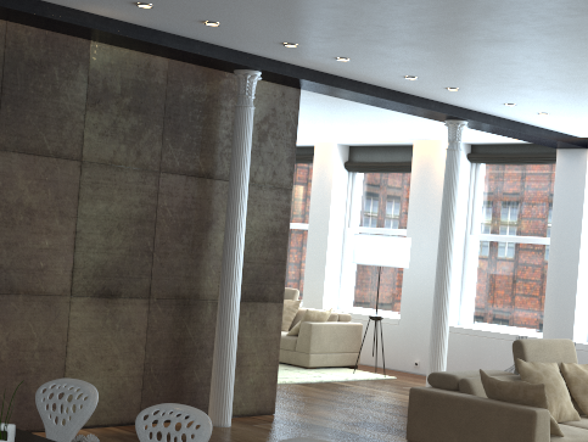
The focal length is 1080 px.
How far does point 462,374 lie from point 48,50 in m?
3.74

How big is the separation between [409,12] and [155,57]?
2.46 m

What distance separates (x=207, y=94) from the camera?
8833 mm

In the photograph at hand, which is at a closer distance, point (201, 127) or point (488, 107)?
point (201, 127)

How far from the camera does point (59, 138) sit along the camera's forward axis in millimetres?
7800

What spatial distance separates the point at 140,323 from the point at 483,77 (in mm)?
3408

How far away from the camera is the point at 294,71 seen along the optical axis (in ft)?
29.3

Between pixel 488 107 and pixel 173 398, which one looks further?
pixel 488 107

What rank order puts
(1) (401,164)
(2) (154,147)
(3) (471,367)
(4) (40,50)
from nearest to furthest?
(4) (40,50), (2) (154,147), (3) (471,367), (1) (401,164)

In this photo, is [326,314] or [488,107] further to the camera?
[326,314]

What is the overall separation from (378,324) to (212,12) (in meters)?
7.94

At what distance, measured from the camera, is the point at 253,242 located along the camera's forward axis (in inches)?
366

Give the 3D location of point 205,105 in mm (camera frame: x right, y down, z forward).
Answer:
(-728, -944, 8818)

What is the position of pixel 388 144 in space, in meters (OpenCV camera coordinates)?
(1.28, -1.04, 14.72)

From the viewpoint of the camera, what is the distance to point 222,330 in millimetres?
8709

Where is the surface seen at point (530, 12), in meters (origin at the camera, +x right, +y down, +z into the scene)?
(1.40, -1.24, 6.52)

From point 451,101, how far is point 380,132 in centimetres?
302

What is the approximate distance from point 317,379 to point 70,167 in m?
5.31

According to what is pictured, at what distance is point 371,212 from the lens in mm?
15109

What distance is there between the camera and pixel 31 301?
7.68 m

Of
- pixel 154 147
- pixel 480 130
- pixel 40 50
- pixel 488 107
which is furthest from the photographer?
pixel 480 130

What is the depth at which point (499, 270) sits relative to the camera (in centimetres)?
1360

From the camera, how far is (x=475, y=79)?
9030 millimetres
